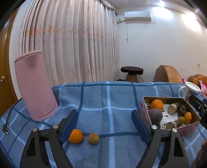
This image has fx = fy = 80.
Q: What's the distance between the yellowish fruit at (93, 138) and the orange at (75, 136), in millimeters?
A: 38 mm
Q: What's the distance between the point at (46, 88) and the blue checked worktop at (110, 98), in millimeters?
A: 232 mm
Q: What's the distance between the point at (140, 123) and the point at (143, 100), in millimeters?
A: 166 mm
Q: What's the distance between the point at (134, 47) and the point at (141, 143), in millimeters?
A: 2551 mm
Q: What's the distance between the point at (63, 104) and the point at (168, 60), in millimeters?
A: 2635 mm
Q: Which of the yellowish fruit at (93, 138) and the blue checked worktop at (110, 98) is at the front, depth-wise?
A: The yellowish fruit
